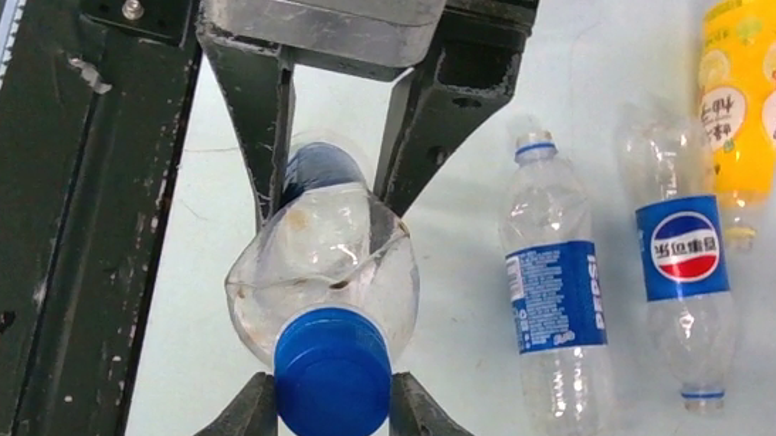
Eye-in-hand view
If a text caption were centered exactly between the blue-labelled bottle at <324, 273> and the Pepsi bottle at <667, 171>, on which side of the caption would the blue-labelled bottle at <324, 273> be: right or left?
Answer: left
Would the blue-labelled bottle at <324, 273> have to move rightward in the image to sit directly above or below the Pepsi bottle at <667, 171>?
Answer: yes
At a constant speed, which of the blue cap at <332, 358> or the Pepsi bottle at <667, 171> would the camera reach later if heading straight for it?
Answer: the Pepsi bottle
